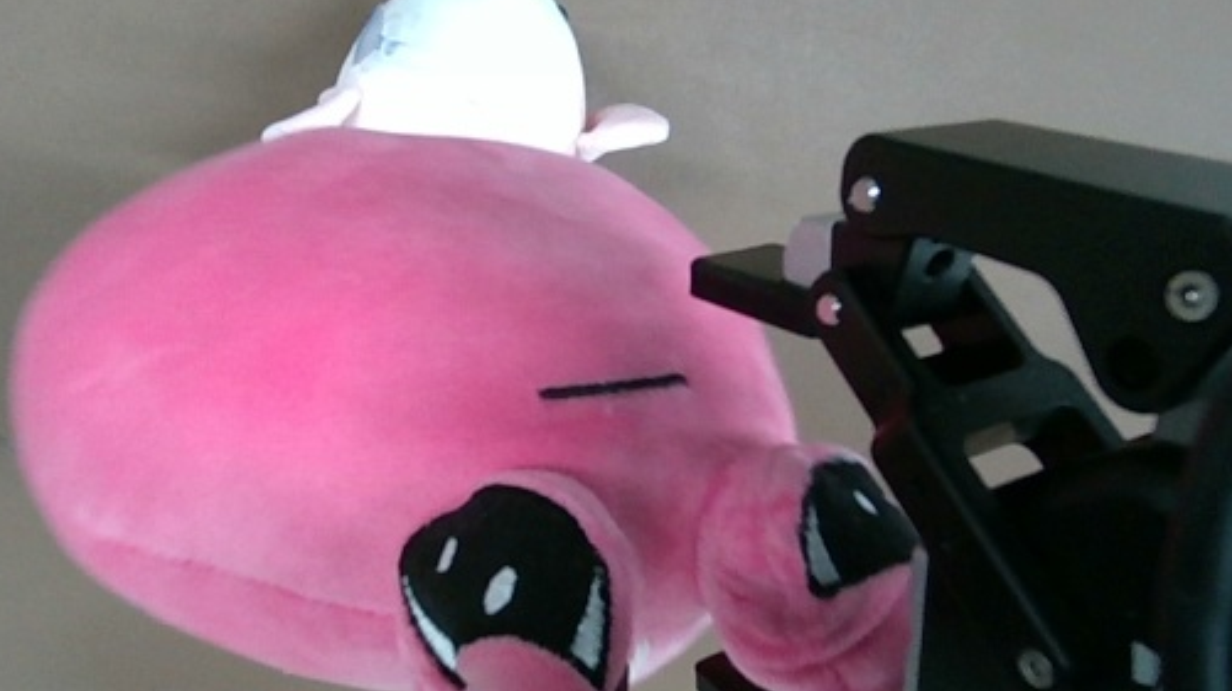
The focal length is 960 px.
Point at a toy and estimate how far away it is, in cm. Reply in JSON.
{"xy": [387, 409], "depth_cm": 17.7}
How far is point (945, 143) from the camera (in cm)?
14.2
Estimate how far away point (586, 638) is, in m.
0.138
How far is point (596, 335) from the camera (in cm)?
18.3
